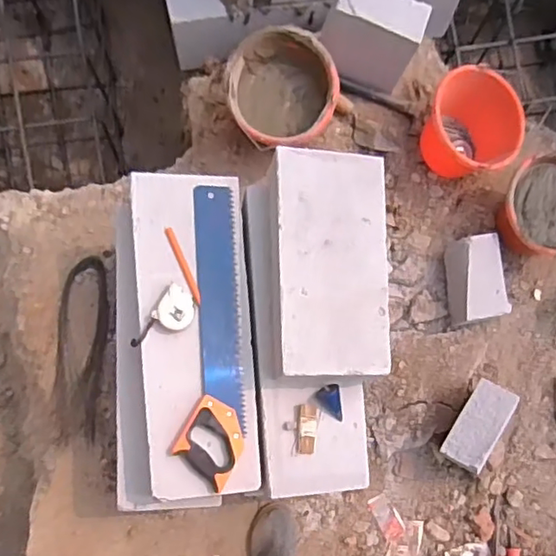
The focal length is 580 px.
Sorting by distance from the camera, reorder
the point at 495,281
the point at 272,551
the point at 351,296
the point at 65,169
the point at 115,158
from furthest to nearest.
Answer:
1. the point at 65,169
2. the point at 115,158
3. the point at 495,281
4. the point at 272,551
5. the point at 351,296

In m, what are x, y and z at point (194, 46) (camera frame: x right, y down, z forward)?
(-0.205, -0.573, 1.696)

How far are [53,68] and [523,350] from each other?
2.034 m

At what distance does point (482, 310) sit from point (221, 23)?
38.58 inches

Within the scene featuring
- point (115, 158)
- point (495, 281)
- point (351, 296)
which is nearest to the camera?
point (351, 296)

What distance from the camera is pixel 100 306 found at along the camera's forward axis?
1353mm

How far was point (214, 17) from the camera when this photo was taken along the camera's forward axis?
164.3cm

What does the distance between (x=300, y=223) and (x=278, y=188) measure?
0.073 metres

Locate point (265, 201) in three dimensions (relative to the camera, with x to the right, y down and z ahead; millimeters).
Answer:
(-19, -132, 1153)

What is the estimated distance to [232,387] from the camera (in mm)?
1059

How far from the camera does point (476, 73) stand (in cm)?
140.5

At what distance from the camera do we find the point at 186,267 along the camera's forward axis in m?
1.094

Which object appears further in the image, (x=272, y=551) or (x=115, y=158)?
(x=115, y=158)

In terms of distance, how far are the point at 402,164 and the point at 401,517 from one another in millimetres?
881

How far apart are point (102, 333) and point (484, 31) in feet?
6.272

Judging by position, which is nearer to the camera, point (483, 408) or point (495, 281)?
point (483, 408)

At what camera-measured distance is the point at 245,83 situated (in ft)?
4.701

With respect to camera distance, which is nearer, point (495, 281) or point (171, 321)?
point (171, 321)

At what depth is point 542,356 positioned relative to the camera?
4.667 feet

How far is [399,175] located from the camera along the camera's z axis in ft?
4.960

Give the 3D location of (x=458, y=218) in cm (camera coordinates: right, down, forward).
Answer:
(46.7, -14.1, 150.8)

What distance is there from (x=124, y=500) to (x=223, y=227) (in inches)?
21.51

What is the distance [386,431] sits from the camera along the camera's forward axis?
1336 mm
